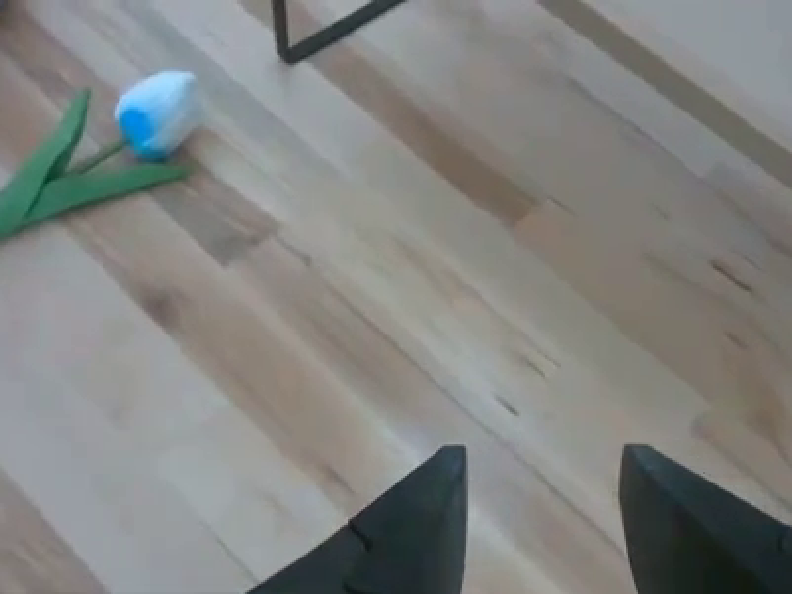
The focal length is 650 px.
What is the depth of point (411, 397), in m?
0.32
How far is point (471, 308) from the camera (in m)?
0.35
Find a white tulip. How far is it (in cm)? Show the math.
Position in the image: (158, 107)
Opposite edges: (123, 135), (195, 98)
Apparent size = √((195 − 123)² + (135 − 98)²) = 81 px
Physical size ≈ 4.2 cm
Depth = focal length × physical size ÷ apparent size = 650 × 4.2 ÷ 81 = 33.7 cm
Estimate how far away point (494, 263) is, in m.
0.36
